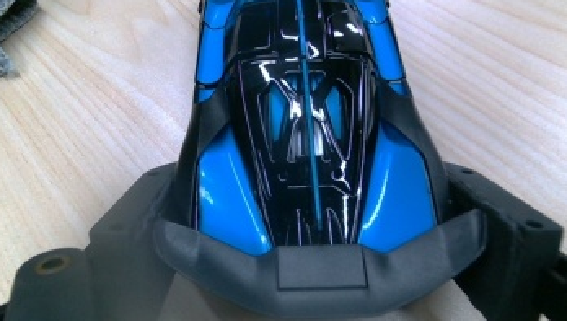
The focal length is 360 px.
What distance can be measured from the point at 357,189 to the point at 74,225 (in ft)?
0.283

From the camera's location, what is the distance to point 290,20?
103mm

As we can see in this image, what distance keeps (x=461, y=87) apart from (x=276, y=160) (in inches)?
3.73

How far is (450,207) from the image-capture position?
7.8 centimetres

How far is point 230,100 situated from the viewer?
8.3 centimetres

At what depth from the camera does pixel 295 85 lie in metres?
0.080

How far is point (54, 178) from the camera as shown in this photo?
113mm

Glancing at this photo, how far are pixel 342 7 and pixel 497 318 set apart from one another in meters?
0.083

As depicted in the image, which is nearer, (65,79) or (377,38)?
(377,38)

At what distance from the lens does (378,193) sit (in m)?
0.073

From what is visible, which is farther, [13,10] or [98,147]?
[13,10]

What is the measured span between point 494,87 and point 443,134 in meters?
0.032

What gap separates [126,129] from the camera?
124mm

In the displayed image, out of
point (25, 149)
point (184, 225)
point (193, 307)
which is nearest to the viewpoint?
point (184, 225)

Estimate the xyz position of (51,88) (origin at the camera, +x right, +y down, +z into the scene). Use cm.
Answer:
(-8.9, -2.8, 13.3)

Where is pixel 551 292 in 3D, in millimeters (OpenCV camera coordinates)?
(48, 23, 64)

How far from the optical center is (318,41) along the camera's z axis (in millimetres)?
91

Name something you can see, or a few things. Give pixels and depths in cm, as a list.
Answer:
- car [303, 116]: 7.7 cm
